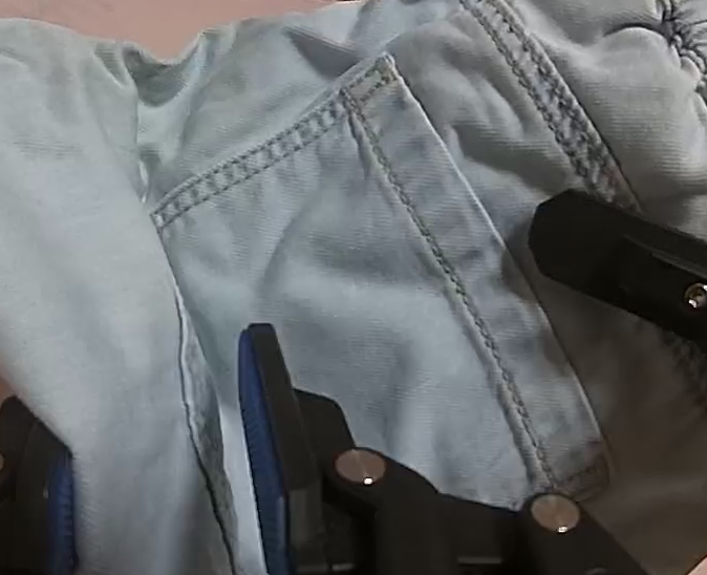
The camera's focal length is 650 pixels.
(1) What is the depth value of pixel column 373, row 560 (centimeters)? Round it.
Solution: around 7 cm
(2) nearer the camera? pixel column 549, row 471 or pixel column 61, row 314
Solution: pixel column 61, row 314
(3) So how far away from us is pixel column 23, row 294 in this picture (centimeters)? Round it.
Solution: around 10 cm
